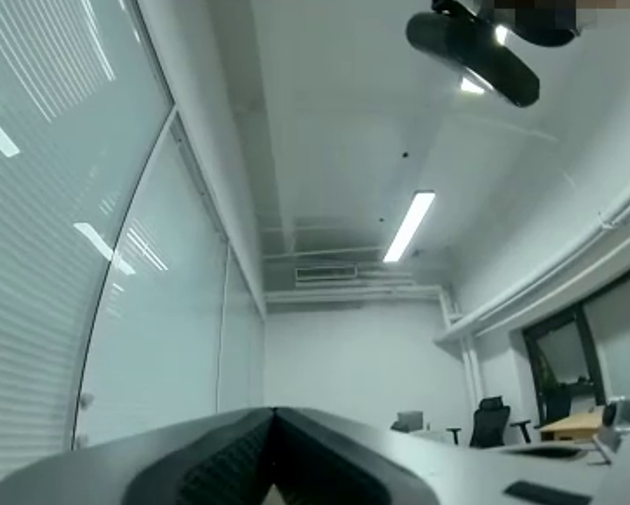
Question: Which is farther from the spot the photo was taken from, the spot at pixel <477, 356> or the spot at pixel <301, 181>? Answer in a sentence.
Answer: The spot at pixel <477, 356> is the more distant one.

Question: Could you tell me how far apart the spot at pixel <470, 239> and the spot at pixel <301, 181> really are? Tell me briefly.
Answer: Around 2.66 metres.

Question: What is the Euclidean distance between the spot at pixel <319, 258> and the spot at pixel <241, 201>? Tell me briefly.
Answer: Roughly 1.83 metres.

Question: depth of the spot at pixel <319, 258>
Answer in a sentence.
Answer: I'd say 3.82 metres.

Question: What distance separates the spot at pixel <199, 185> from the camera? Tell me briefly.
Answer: About 1.29 metres from the camera.

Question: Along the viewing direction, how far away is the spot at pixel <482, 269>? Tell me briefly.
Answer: Close to 3.37 metres.

